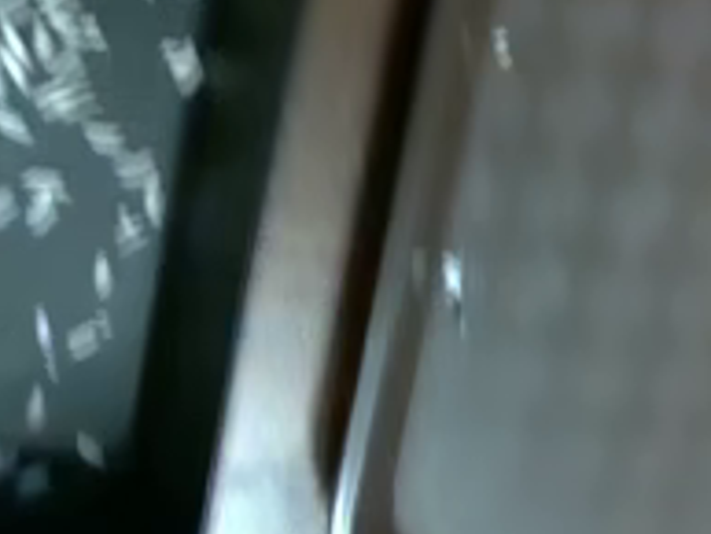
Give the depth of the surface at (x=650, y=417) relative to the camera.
247 mm
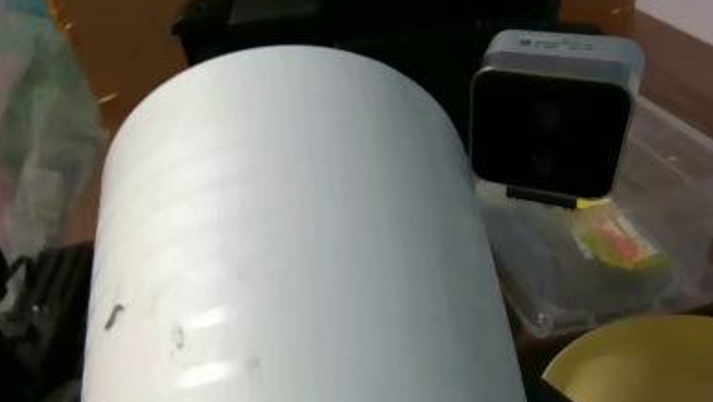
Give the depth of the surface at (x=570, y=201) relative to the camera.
189 mm
